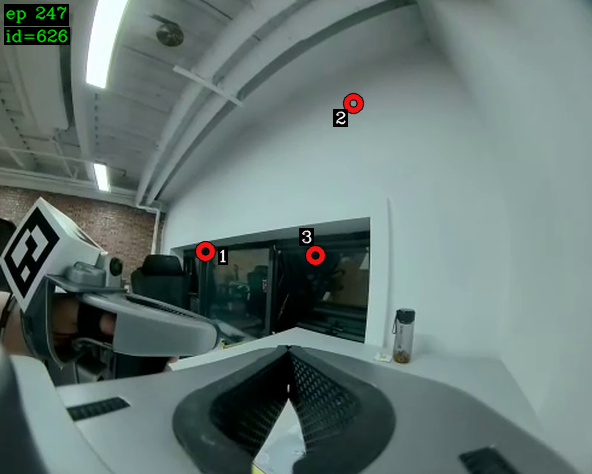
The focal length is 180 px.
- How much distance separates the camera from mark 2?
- Roughly 3.4 ft from the viewpoint.
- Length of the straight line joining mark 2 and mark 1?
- They're about 8.7 ft apart.
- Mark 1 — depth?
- The camera is 8.7 ft from mark 1.
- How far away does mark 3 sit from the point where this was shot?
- The camera is 4.6 ft from mark 3.
